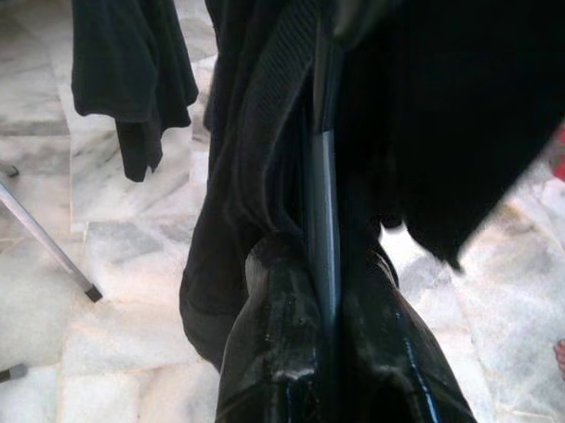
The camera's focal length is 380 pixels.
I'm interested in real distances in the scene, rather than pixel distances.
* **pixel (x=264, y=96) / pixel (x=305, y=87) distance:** 10 millimetres
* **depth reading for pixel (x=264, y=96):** 84 millimetres
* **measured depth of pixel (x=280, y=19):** 76 millimetres
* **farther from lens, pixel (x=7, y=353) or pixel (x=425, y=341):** pixel (x=7, y=353)
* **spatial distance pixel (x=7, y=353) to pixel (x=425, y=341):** 910 millimetres
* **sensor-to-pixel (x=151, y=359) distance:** 745 millimetres
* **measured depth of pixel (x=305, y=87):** 80 millimetres
